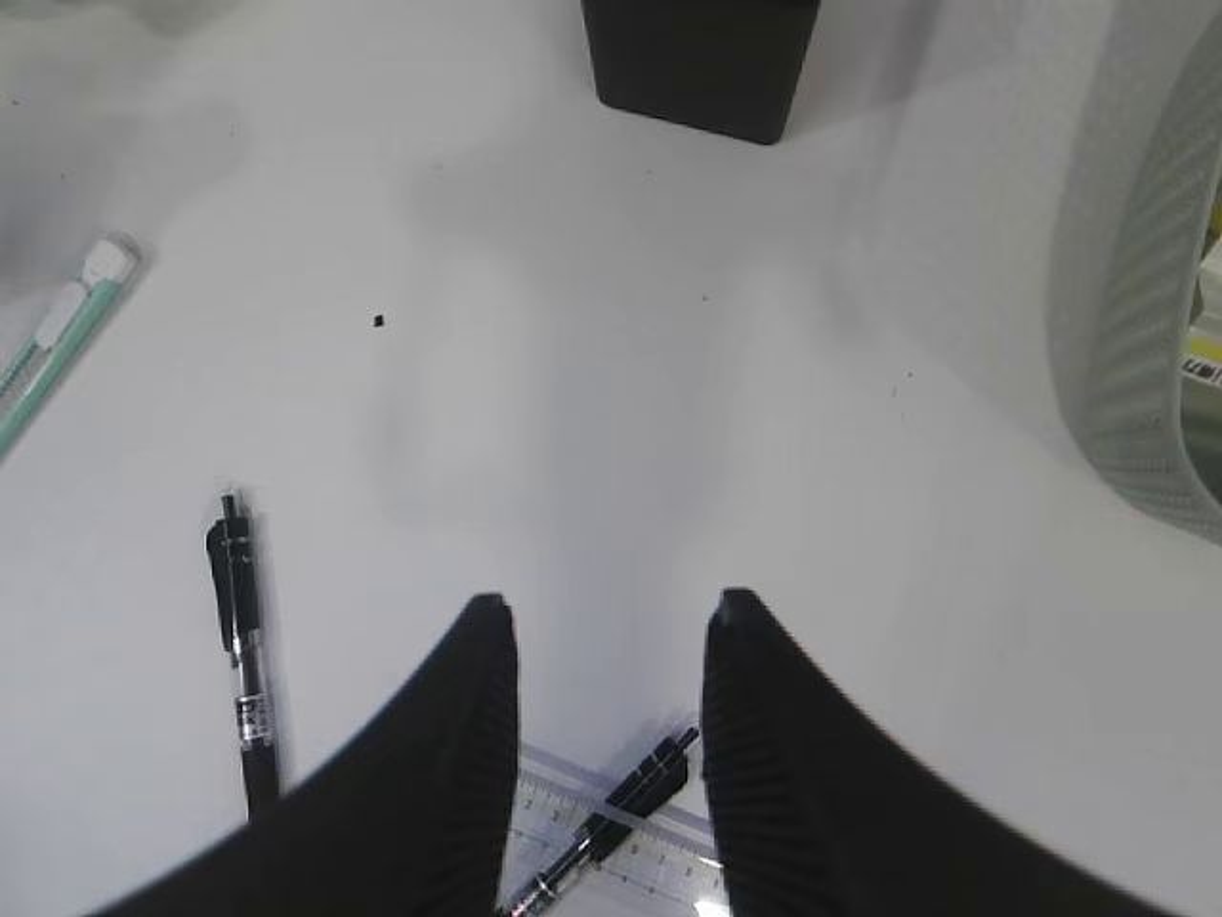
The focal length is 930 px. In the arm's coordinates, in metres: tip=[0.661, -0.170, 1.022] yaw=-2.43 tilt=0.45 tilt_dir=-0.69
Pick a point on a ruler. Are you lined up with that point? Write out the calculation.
Ruler: pixel (631, 841)
Where the gripper would land: (643, 497)
Gap right in the picture ≈ -0.005 m
Gap up in the picture ≈ -0.122 m
Picture right, in the arm's axes = (cos(yaw), sin(yaw)) = (cos(-2.43), sin(-2.43)) = (-0.757, -0.653)
Picture up, in the arm's axes = (-sin(yaw), cos(yaw)) = (0.653, -0.757)
Move = gap right × picture right + gap up × picture up = -0.005 × (-0.757, -0.653) + (-0.122) × (0.653, -0.757) = (-0.076, 0.096) m
Goal = tip + move = (0.661, -0.170) + (-0.076, 0.096) = (0.585, -0.074) m
Distance to move = √((-0.076)² + 0.096²) = 0.122 m
Lined up (within 0.02 m)? 0.122 ≥ 0.02, so no
